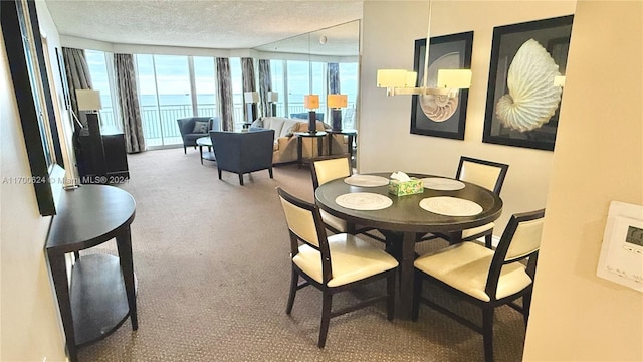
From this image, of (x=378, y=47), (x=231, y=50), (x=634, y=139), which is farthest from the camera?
(x=231, y=50)

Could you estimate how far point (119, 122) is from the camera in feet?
26.5

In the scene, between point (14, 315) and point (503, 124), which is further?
point (503, 124)

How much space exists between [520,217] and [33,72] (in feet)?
8.34

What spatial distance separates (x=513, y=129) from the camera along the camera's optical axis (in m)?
2.98

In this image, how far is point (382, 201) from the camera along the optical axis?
230 centimetres

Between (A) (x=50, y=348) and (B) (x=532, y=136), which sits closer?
(A) (x=50, y=348)

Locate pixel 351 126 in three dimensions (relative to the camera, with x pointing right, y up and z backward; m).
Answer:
(0.54, 1.01, -6.55)

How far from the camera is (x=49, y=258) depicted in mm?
1668

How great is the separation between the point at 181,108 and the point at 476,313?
27.9 feet

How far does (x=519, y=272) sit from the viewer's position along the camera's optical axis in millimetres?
1968

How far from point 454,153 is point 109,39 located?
7.15 metres

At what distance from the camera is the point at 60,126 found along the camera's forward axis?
4.02 m

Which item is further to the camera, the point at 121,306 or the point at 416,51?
the point at 416,51

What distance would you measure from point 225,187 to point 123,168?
1.85 m

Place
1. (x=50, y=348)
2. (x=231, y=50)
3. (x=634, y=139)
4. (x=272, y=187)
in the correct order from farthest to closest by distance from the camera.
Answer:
(x=231, y=50) → (x=272, y=187) → (x=50, y=348) → (x=634, y=139)

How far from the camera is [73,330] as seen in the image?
1836 millimetres

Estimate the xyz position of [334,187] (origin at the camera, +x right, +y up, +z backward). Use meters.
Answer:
(0.09, -0.05, -2.67)

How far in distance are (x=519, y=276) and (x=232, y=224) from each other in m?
2.85

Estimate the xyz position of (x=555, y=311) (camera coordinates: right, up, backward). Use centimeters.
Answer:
(50, -28, -76)

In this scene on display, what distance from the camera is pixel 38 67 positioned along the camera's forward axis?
7.45ft

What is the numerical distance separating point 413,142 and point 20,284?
3.50 meters

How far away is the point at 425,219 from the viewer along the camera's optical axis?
6.53 feet
